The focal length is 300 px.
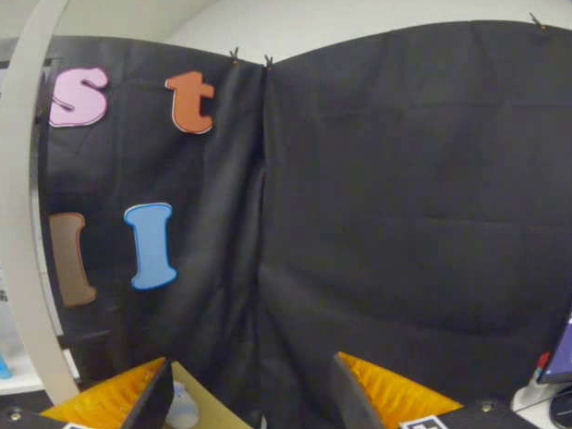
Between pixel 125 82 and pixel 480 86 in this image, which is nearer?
pixel 480 86

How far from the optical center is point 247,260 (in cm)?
102.6

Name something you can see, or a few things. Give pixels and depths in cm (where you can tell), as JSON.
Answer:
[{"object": "black cloth wall", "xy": [440, 205], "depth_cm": 66.1}, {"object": "desk", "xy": [541, 409]}]

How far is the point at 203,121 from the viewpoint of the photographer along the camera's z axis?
3.115 feet

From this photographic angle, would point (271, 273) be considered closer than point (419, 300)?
No

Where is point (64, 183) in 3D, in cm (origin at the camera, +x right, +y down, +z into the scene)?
(-61.8, -12.0, 68.7)

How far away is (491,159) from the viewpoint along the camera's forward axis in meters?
0.579

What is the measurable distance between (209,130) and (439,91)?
72.8 cm

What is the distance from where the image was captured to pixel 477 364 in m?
0.546

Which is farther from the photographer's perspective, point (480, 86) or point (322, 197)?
point (322, 197)

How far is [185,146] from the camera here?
0.923 meters

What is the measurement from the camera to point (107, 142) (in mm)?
761

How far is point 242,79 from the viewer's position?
40.43 inches

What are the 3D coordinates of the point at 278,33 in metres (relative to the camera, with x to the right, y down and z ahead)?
(-0.005, -0.852, 1.030)

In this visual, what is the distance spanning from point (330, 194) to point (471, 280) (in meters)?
0.474

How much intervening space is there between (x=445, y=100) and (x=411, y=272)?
1.670 ft

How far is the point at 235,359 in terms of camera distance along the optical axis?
102.5 centimetres

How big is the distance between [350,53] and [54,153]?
95.3 cm
